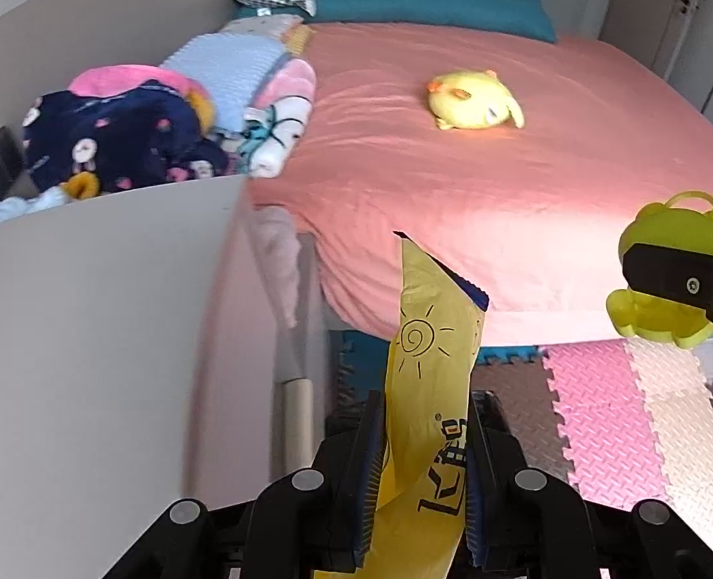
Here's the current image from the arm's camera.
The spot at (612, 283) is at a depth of 78 centimetres.
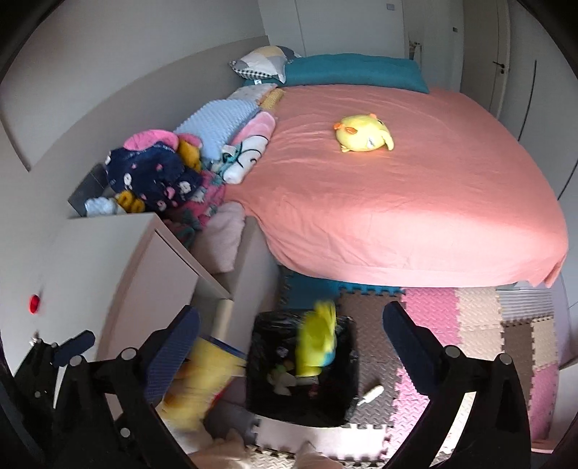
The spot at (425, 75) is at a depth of 213 centimetres.
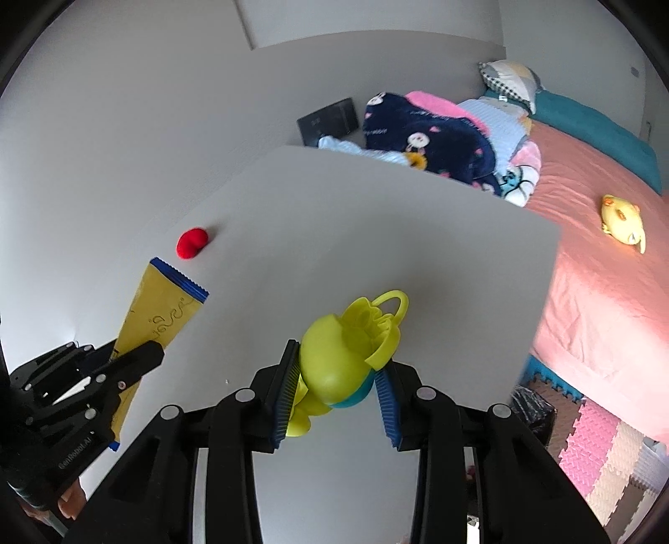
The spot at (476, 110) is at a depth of 65 centimetres.
